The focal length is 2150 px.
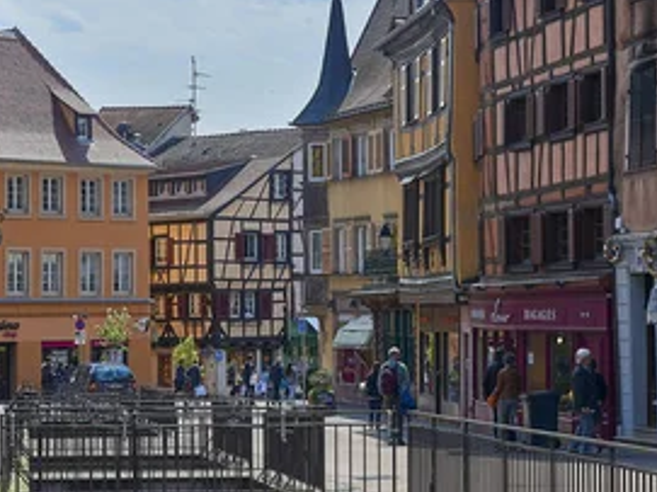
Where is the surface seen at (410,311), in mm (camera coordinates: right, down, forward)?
(2194, 1742, 57181)

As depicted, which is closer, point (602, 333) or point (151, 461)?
point (151, 461)

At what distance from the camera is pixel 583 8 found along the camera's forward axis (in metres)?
39.0

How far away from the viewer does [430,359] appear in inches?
2131

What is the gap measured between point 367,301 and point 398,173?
20.9ft

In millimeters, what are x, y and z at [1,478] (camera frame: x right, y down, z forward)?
(-2914, 2072, 19114)

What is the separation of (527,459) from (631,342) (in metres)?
24.5

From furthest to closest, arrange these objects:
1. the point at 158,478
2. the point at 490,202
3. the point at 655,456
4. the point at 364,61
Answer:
the point at 364,61 → the point at 490,202 → the point at 158,478 → the point at 655,456

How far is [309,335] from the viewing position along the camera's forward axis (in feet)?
242

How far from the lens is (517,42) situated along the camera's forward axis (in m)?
43.2

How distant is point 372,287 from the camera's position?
59390 millimetres

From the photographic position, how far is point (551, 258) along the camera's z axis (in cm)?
4198

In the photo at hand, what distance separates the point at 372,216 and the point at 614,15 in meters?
27.9

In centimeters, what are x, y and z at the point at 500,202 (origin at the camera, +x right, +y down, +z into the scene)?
(363, -92, 4530)

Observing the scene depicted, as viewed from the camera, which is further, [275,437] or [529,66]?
[529,66]

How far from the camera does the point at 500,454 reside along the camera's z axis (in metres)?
13.4

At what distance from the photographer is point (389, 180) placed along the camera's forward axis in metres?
62.4

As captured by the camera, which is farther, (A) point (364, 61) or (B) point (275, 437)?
(A) point (364, 61)

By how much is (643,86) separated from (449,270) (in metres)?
14.6

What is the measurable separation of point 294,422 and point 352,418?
1925mm

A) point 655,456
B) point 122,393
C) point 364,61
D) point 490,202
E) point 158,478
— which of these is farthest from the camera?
point 364,61

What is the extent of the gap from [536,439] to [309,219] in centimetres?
5923

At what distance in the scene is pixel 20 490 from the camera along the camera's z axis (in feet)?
62.4
